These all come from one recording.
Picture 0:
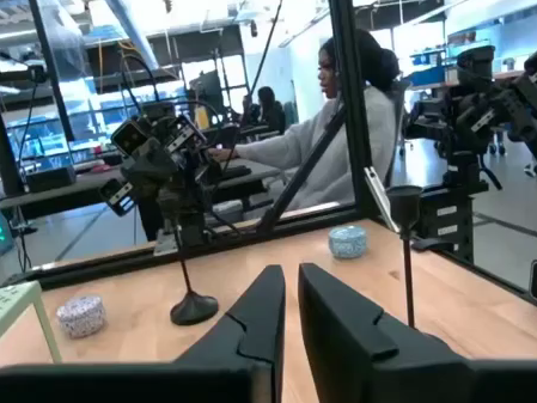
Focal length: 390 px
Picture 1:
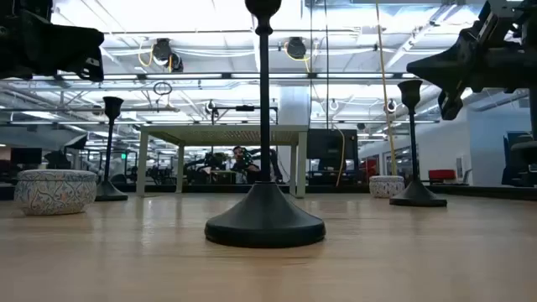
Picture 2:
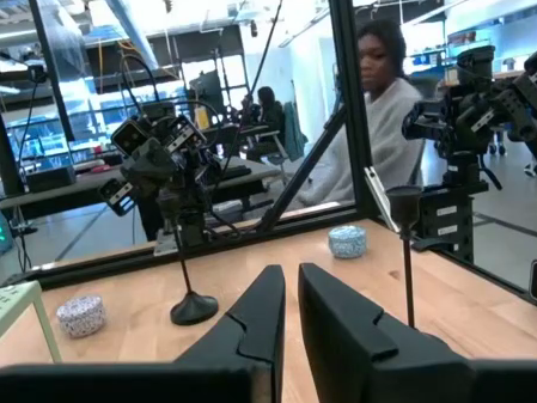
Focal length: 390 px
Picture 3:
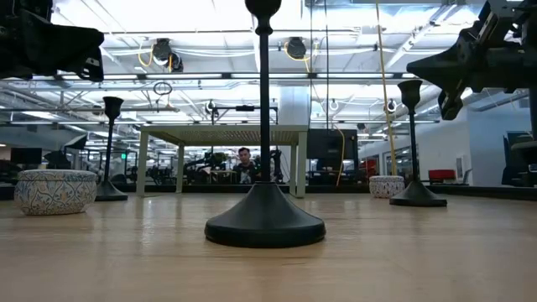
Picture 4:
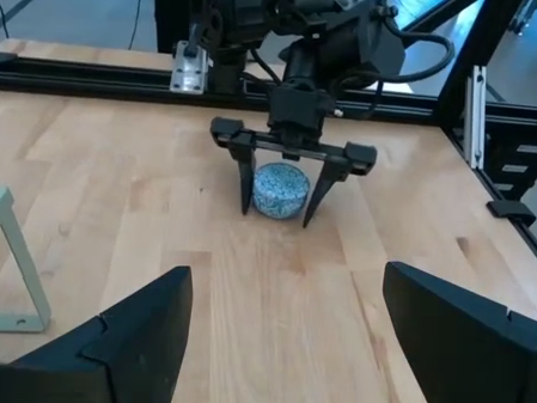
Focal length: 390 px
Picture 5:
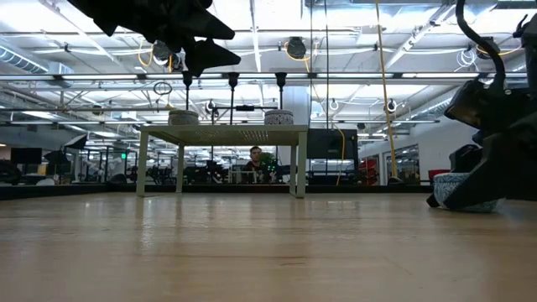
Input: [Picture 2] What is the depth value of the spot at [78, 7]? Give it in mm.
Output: 4031
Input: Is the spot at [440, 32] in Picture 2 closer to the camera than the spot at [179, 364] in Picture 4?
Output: no
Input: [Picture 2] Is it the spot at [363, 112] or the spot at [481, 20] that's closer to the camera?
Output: spot at [363, 112]
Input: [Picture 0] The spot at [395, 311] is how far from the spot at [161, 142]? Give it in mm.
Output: 398
